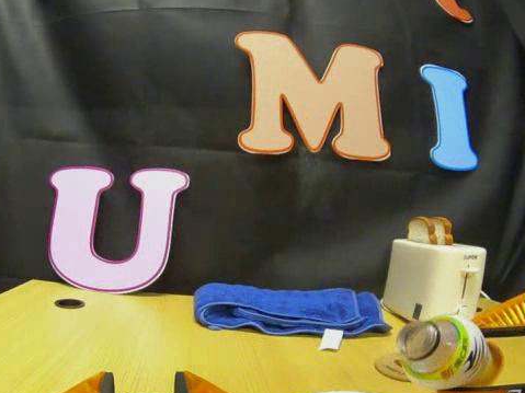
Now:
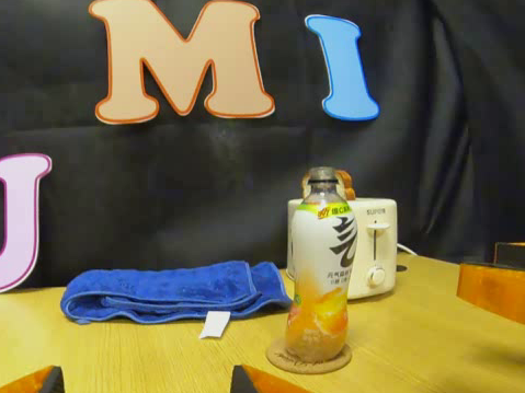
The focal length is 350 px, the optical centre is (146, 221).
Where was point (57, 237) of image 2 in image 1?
[184, 248]
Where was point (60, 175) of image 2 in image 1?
[195, 192]
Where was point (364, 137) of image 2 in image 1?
[462, 186]
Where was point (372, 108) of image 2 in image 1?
[471, 160]
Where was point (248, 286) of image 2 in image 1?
[354, 311]
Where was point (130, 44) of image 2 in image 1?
[272, 79]
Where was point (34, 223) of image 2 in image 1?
[167, 234]
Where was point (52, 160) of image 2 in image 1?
[189, 177]
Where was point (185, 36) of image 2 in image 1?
[319, 77]
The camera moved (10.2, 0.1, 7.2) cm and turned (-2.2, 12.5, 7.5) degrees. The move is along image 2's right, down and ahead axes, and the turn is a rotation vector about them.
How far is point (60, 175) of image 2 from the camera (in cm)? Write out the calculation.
In image 1: (195, 192)
Lens distortion: too large to triangulate
Estimated depth ≈ 67.1 cm
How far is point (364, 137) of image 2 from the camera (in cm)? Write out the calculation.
In image 1: (462, 186)
Lens distortion: too large to triangulate
Estimated depth ≈ 60.9 cm
